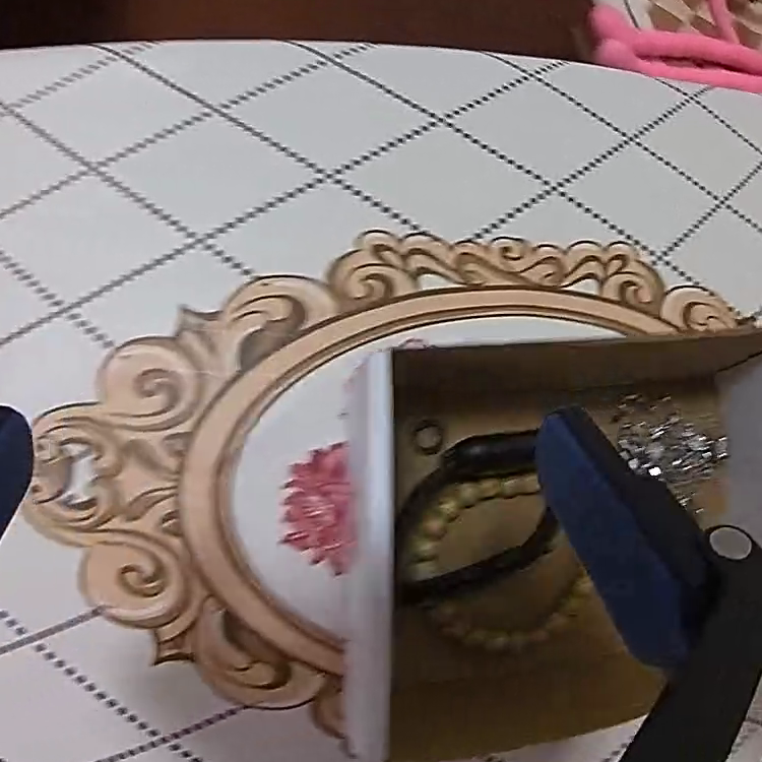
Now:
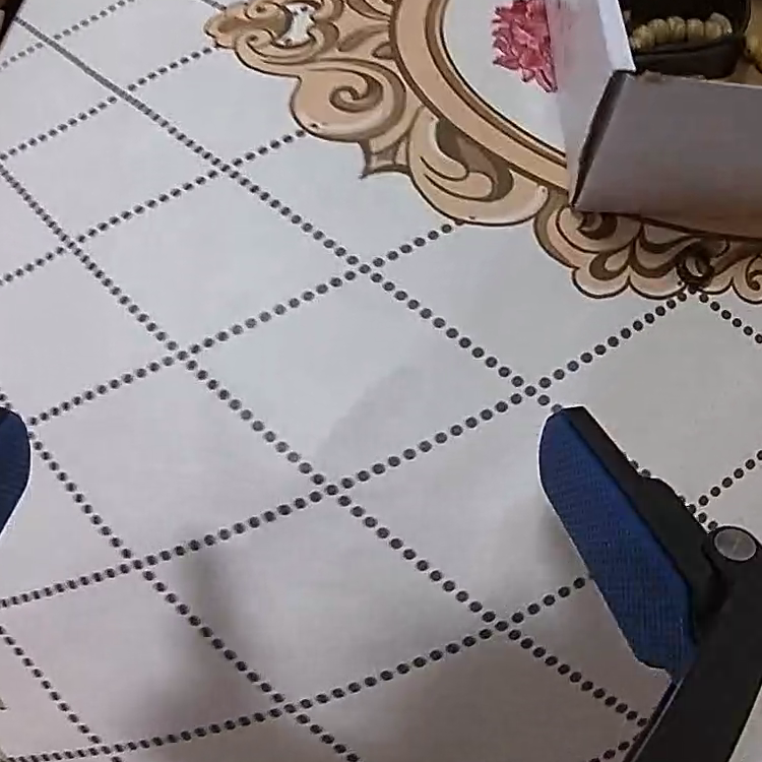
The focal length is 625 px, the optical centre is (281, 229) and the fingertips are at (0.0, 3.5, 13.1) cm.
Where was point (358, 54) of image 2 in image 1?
[143, 526]
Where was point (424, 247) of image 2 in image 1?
[213, 726]
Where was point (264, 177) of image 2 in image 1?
[67, 652]
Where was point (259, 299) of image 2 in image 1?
[82, 754]
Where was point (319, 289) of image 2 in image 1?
[129, 752]
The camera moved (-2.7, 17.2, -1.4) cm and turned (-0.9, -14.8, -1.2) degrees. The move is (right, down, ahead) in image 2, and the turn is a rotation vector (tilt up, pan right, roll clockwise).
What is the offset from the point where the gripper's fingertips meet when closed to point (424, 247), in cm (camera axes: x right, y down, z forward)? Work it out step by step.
In image 1: (213, 726)
Lens distortion: too large to triangulate
Estimated depth ≈ 19.0 cm
Right of the camera = (x − centre x) × depth ÷ focal length = (424 − 281) × 19.0 ÷ 625 = 4.3 cm
Down from the camera = (y − centre y) × depth ÷ focal length = (247 − 229) × 19.0 ÷ 625 = 0.5 cm
From the fingertips = (right, down, depth) − fingertips = (4.3, 0.5, 19.0) − (0.0, 3.5, 13.1) = (4.3, -3.0, 5.9) cm
Is that point where the fingertips would close? no
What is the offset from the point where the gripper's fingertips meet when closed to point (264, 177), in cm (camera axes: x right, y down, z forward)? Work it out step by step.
In image 1: (67, 652)
Lens distortion: too large to triangulate
Estimated depth ≈ 21.4 cm
Right of the camera = (x − centre x) × depth ÷ focal length = (264 − 281) × 21.4 ÷ 625 = -0.6 cm
Down from the camera = (y − centre y) × depth ÷ focal length = (177 − 229) × 21.4 ÷ 625 = -1.8 cm
From the fingertips = (right, down, depth) − fingertips = (-0.6, -1.8, 21.4) − (0.0, 3.5, 13.1) = (-0.6, -5.3, 8.3) cm
Is that point where the fingertips would close? no
